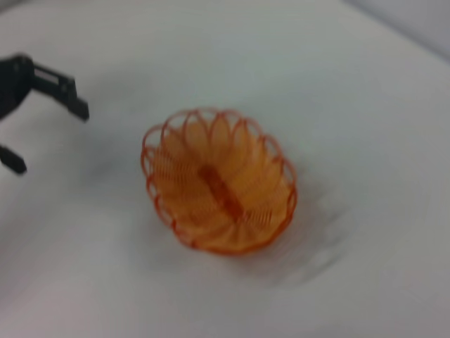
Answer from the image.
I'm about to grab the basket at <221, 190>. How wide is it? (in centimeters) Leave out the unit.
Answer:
13.8
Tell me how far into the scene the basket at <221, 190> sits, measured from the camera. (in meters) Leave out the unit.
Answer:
0.417
